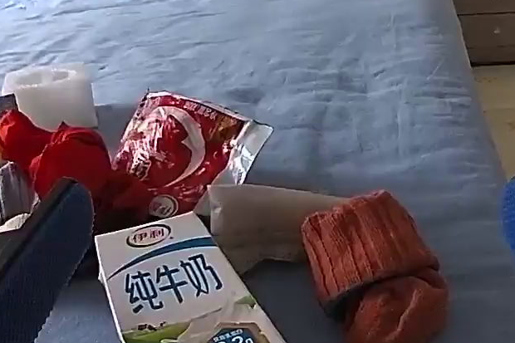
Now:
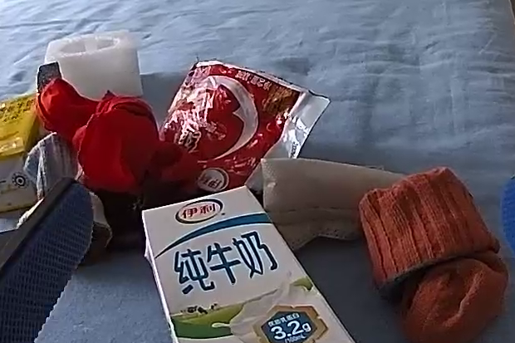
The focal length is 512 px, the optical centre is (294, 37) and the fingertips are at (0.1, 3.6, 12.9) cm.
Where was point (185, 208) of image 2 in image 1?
[135, 233]
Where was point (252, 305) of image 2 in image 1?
[198, 323]
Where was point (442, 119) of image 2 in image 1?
[388, 144]
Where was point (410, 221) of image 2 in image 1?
[350, 242]
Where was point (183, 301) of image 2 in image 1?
[134, 320]
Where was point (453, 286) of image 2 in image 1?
[393, 303]
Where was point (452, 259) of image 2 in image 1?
[391, 277]
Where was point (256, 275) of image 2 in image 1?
[202, 294]
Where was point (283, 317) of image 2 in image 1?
[227, 333]
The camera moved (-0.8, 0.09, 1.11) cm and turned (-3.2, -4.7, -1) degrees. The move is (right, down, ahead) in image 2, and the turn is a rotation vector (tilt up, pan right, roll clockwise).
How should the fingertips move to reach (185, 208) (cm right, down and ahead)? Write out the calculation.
In image 1: (135, 233)
Lens distortion: too large to triangulate
Depth by eye ≈ 20.9 cm
Right of the camera ≈ -4.7 cm
Down from the camera ≈ 7.4 cm
Offset = (right, down, depth) - fingertips = (-4.7, 7.4, 20.9) - (0.1, 3.6, 12.9) = (-4.8, 3.8, 8.0) cm
Is that point where the fingertips would close? no
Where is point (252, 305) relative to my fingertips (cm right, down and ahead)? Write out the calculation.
In image 1: (198, 323)
Lens distortion: too large to triangulate
Depth by eye ≈ 15.4 cm
Right of the camera ≈ -1.4 cm
Down from the camera ≈ 9.0 cm
Offset = (right, down, depth) - fingertips = (-1.4, 9.0, 15.4) - (0.1, 3.6, 12.9) = (-1.5, 5.4, 2.5) cm
Is that point where the fingertips would close? no
